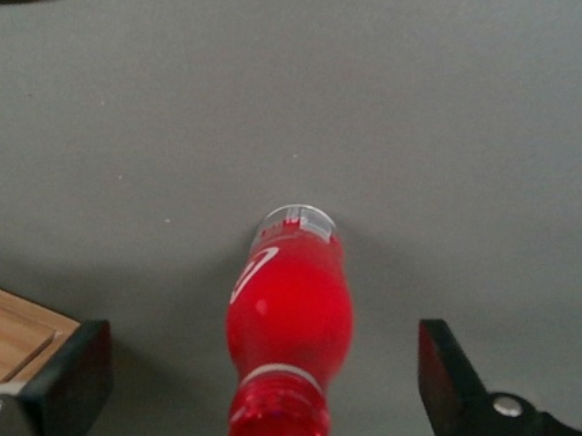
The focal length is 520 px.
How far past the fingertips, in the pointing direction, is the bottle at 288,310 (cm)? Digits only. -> 2.9
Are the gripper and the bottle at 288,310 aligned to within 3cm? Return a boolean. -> true
